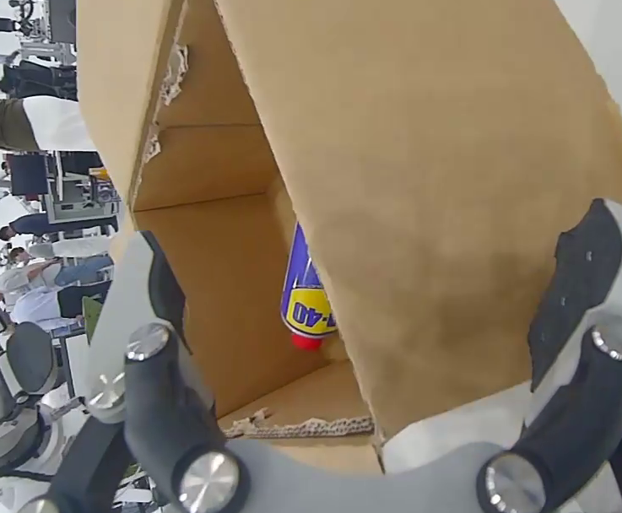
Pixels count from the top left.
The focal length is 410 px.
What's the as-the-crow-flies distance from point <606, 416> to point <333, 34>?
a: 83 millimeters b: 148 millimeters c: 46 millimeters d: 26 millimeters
b
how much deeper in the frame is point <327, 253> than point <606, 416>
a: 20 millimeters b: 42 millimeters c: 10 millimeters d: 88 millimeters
d
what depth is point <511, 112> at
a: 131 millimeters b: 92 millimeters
a
